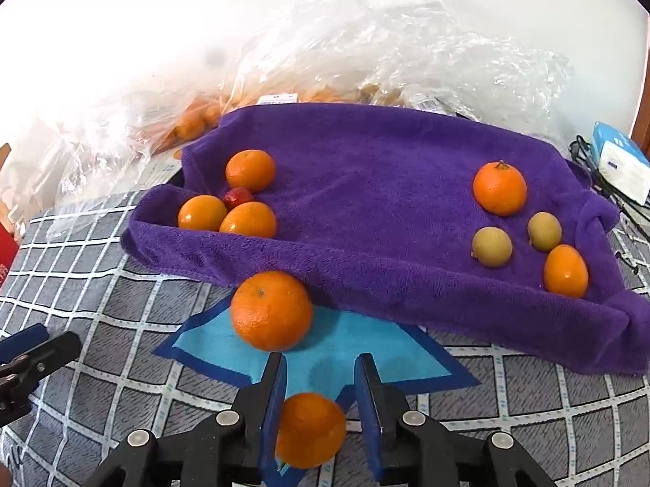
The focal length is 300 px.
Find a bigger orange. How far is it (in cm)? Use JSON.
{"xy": [270, 309], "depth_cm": 13.1}
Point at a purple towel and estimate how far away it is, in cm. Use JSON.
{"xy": [380, 216], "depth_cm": 19.4}
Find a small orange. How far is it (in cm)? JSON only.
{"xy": [313, 425], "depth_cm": 10.1}
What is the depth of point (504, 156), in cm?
22.2
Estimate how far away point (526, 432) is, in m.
0.11
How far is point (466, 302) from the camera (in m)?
0.12
